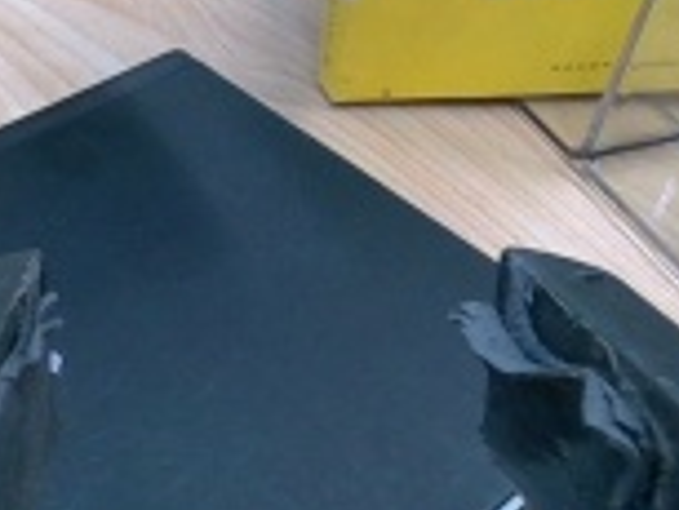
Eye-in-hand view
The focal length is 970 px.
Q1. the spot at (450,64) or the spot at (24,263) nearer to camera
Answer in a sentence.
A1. The spot at (24,263) is nearer the lens.

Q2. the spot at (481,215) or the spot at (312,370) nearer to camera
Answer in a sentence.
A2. The spot at (312,370) is nearer the lens.

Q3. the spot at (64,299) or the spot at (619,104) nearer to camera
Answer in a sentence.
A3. The spot at (64,299) is nearer the lens.

